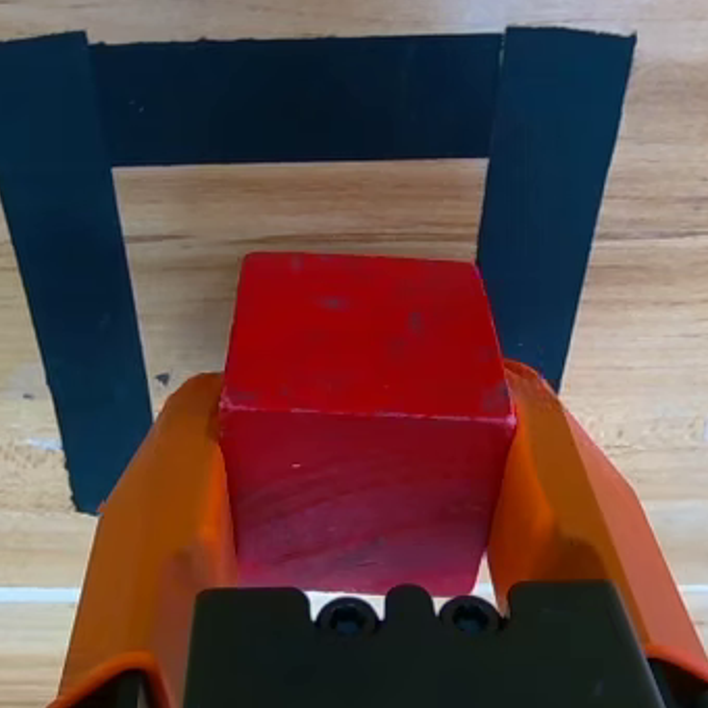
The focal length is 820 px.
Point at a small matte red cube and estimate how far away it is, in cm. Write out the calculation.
Location: (367, 407)
Opposite edges: (219, 417), (512, 430)
Size in pixels = sqrt((512 - 219)^2 + (430 - 417)^2) = 293 px
Physical size: about 4.1 cm
Distance = focal length * physical size / size in pixels = 820 * 4.1 / 293 = 11.5 cm
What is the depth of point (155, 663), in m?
0.089
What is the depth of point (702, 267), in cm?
14.6
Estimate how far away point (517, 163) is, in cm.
13.4
